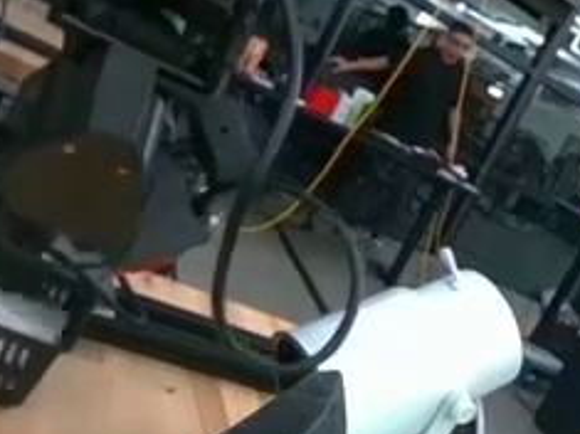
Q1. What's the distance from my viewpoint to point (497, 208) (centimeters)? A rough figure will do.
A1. 461

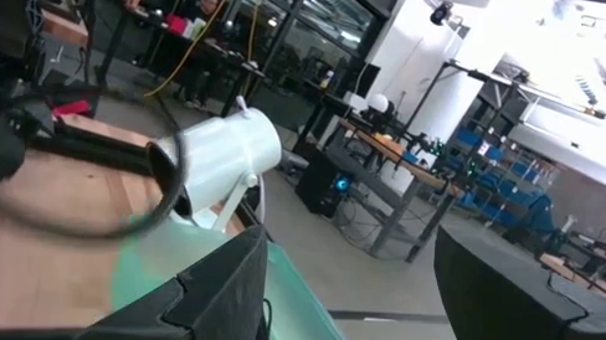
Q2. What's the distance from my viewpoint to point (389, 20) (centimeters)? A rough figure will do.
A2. 491

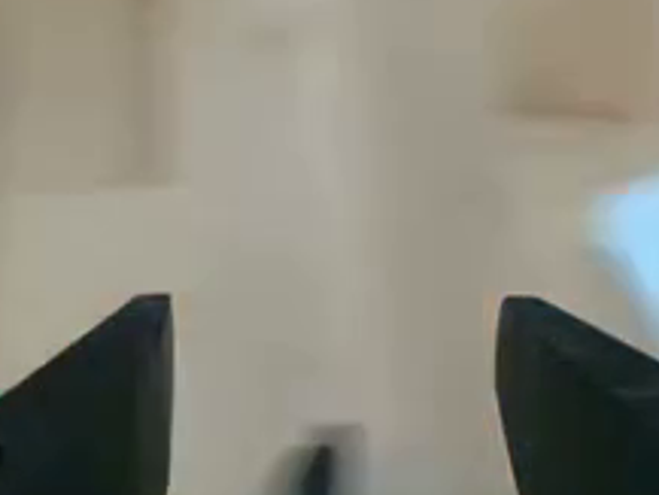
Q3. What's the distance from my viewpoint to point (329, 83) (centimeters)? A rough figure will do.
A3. 27

